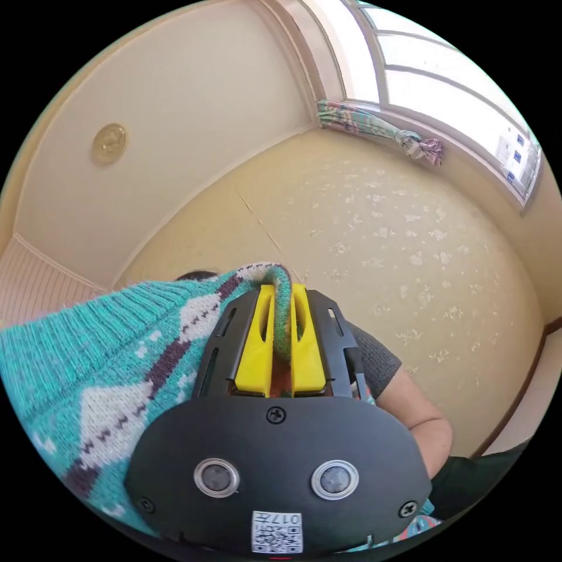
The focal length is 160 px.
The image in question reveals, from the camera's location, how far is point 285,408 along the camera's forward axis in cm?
4.8

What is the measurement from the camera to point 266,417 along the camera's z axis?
45 millimetres

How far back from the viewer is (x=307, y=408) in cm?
4.8

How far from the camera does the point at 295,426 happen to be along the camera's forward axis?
1.68 inches

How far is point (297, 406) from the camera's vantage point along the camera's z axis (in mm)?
48

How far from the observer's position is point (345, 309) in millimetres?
660
